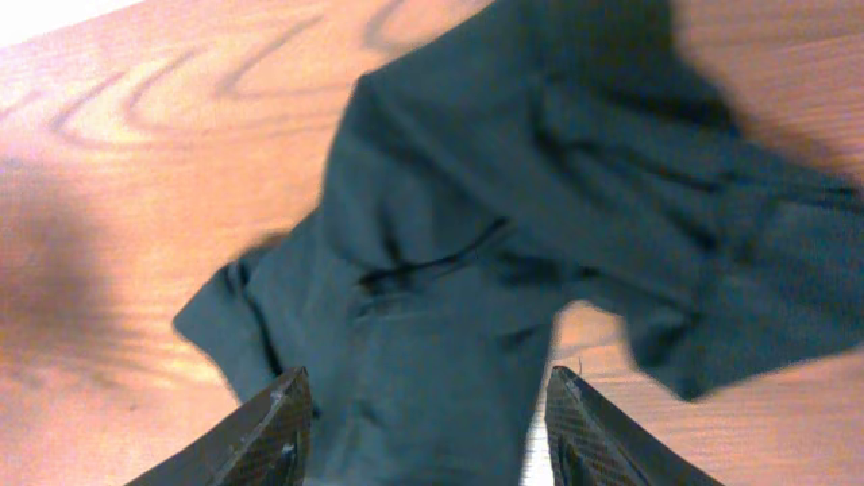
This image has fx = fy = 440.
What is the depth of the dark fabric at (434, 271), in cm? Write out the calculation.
Actual size ~ 39.4 cm
Edges: (215, 361), (749, 143)
Size in pixels = sqrt((749 - 215)**2 + (361 - 143)**2) = 577 px
Distance from the camera = focal length * actual size / size in pixels = 440 * 39.4 / 577 = 30.0 cm
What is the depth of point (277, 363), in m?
0.329
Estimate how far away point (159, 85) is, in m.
0.384
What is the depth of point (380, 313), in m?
0.294
